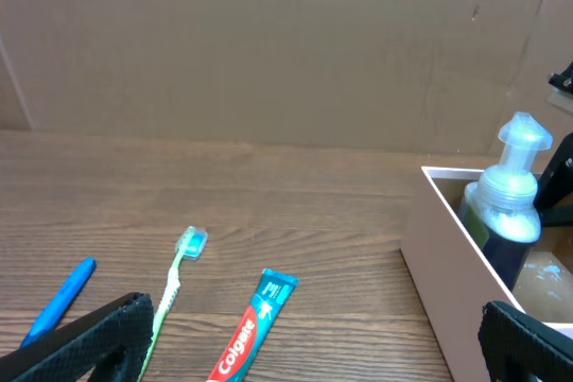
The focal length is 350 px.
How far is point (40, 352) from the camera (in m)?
0.060
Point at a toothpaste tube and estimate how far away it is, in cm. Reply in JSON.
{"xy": [277, 284], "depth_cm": 31.5}
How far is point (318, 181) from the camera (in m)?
0.509
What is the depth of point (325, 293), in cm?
32.2
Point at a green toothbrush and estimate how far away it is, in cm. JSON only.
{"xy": [192, 240], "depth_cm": 35.8}
